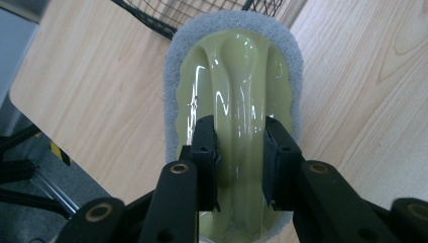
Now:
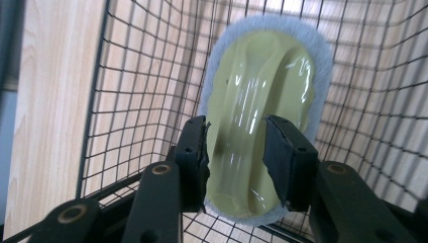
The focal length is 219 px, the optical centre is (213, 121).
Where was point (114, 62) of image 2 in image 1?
out of view
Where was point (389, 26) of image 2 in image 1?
out of view
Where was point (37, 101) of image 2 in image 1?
out of view
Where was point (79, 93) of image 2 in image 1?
out of view
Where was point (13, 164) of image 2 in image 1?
[43, 21]
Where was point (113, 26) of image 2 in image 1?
out of view
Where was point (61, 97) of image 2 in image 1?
out of view
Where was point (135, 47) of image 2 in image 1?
out of view
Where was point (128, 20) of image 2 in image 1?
out of view
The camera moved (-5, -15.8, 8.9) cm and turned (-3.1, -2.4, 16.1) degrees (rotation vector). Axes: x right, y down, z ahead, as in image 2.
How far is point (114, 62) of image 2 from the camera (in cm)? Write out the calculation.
In image 1: out of view, so can't triangulate
Estimated depth ≈ 20.7 cm
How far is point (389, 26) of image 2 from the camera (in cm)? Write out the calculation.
In image 1: out of view, so can't triangulate
Estimated depth ≈ 13.2 cm
